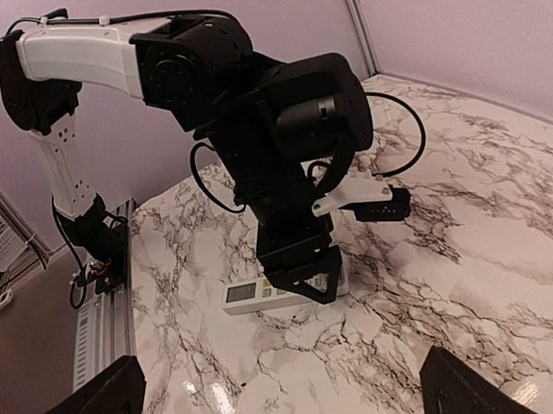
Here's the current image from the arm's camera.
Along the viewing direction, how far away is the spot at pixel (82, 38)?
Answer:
I'd estimate 8.8 inches.
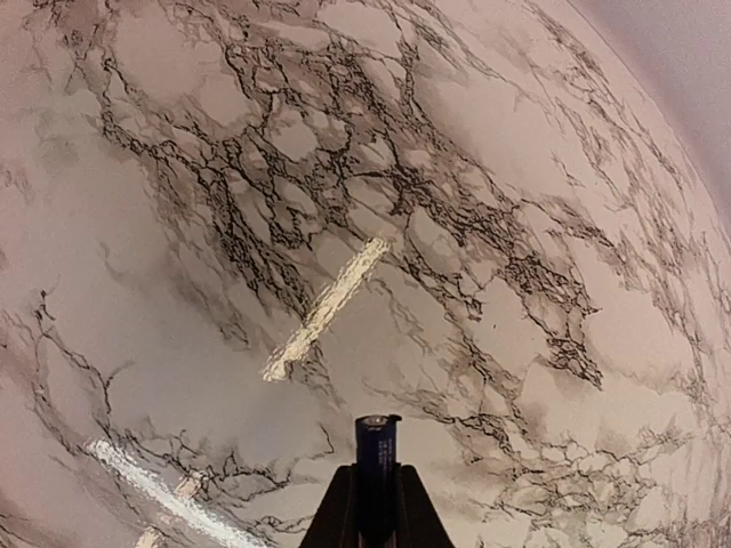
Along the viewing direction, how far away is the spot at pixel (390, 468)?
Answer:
I'd estimate 3.5 inches.
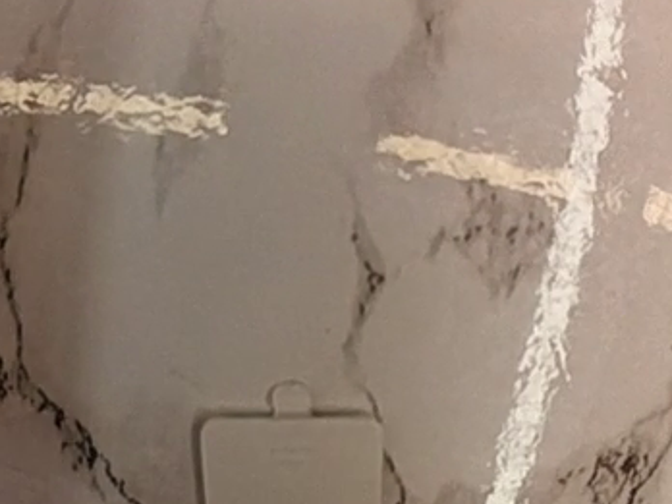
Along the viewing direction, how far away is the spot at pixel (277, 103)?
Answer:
I'd estimate 3.1 inches.
